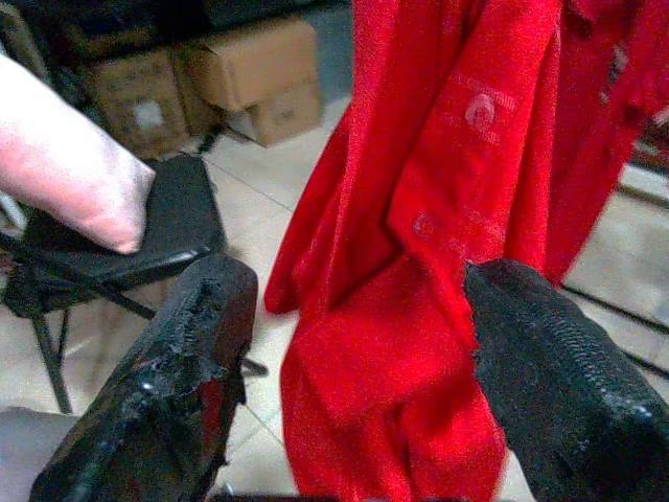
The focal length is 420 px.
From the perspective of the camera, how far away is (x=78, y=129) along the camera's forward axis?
0.702 meters

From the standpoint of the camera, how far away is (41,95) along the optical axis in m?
0.658

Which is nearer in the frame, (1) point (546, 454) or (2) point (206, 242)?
(1) point (546, 454)

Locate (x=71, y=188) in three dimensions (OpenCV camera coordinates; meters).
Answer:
(-0.426, -0.094, 0.676)

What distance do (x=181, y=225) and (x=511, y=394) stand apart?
0.791 m

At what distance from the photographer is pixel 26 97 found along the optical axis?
0.631m

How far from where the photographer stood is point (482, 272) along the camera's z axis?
0.091 meters

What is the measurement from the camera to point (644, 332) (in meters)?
0.927

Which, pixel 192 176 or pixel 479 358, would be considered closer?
pixel 479 358

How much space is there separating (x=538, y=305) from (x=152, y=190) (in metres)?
0.917

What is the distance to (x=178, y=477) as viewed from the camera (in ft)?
0.208

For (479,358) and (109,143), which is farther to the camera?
(109,143)

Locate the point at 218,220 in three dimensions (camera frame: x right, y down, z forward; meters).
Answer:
(-0.225, -0.052, 0.817)

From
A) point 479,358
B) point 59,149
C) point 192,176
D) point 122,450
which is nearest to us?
point 122,450

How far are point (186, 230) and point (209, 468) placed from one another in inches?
30.08

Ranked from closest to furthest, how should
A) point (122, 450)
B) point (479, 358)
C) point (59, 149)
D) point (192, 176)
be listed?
1. point (122, 450)
2. point (479, 358)
3. point (59, 149)
4. point (192, 176)

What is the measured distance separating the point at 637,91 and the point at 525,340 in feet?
2.623

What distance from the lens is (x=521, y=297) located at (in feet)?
0.249

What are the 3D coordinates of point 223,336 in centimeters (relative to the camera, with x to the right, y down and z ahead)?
(-1.9, 1.6, 7.3)

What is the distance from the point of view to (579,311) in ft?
0.236

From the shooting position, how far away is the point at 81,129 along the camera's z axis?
2.312 feet

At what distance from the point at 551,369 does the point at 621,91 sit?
81.8 centimetres
